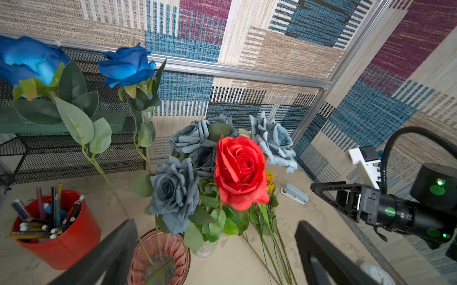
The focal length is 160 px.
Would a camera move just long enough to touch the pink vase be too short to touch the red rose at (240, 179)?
no

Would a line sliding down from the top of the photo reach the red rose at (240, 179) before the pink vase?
yes

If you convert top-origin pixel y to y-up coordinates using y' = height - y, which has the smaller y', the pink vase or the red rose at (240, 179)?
the pink vase

